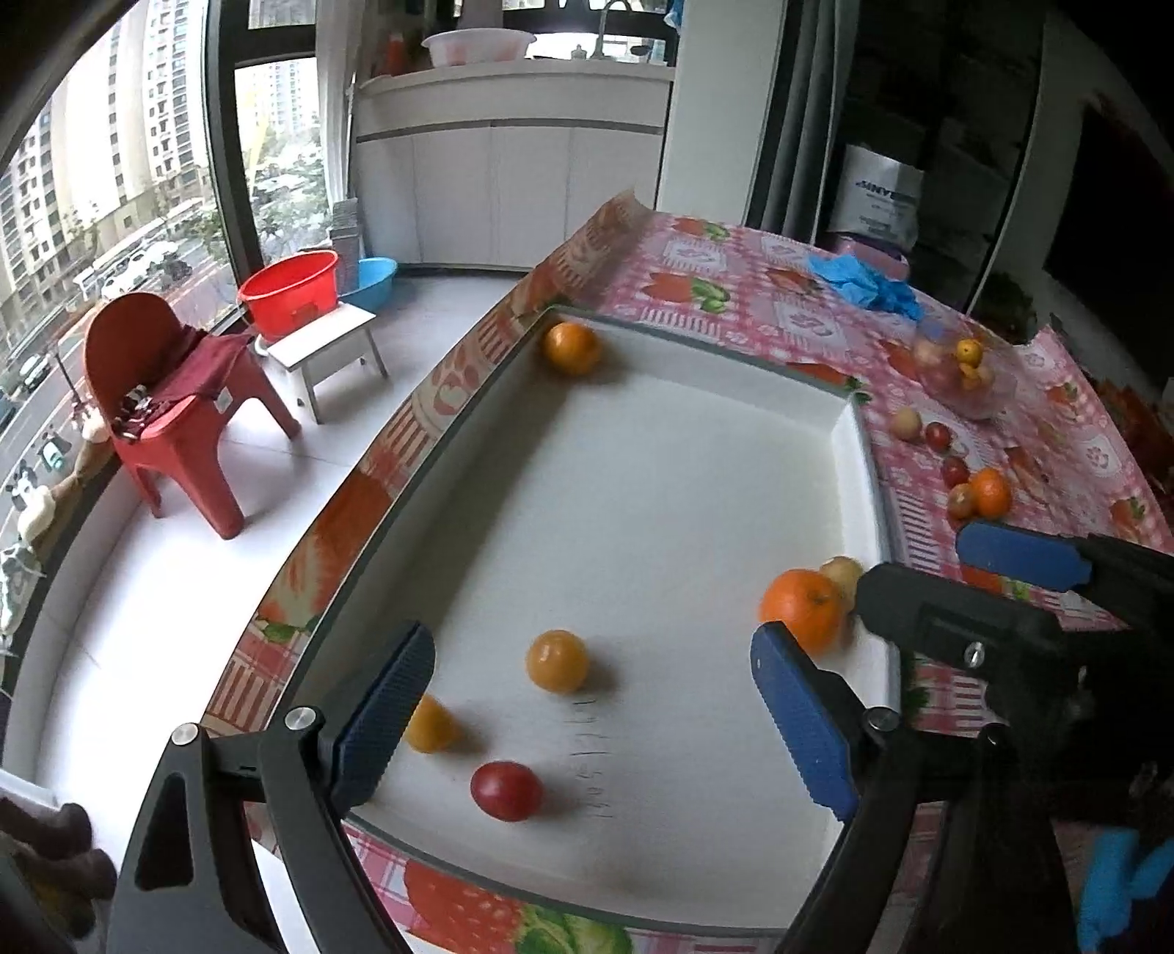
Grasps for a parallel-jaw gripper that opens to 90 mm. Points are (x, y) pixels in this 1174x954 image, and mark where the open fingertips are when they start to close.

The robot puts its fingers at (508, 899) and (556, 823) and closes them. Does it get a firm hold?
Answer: No

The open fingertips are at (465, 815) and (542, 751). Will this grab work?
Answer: Yes

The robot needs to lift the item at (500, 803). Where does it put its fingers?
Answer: [[484, 750], [537, 833]]

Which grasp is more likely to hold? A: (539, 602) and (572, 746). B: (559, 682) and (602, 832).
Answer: A

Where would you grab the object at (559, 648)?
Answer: [[497, 666], [613, 673]]

